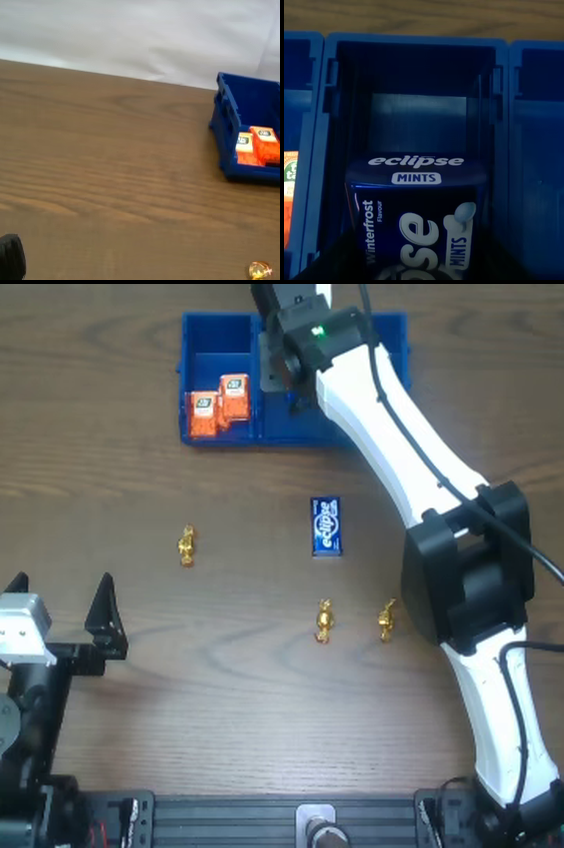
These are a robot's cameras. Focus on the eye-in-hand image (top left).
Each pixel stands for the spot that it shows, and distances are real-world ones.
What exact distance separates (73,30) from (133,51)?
0.108m

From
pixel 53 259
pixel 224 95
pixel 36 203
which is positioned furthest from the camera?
pixel 224 95

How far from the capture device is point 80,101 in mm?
508

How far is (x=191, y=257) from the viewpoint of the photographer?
29.0 centimetres

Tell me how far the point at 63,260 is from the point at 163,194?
0.126 meters

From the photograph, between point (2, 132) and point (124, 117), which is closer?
point (2, 132)

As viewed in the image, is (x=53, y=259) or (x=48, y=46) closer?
(x=53, y=259)

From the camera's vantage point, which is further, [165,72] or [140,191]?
[165,72]

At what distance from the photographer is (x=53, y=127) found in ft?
1.445

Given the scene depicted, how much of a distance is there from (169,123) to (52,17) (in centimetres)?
27.1

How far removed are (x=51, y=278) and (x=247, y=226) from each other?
19.4cm

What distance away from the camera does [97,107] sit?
500mm

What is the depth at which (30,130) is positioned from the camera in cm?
42.9

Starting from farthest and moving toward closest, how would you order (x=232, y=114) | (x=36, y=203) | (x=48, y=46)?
(x=48, y=46), (x=232, y=114), (x=36, y=203)

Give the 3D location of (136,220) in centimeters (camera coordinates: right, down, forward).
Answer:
(-0.2, 7.9, 32.0)

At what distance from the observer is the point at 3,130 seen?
42.3cm

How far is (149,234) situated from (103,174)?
98 millimetres

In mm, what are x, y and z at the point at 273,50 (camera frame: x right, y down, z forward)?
(240, -161, 557)

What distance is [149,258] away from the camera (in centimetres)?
28.5

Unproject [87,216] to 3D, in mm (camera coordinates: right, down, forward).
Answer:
(-50, 74, 319)

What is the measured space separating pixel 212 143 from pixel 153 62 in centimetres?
21.1

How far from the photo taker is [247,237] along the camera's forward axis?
316 mm

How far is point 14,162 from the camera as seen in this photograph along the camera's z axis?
0.373 m
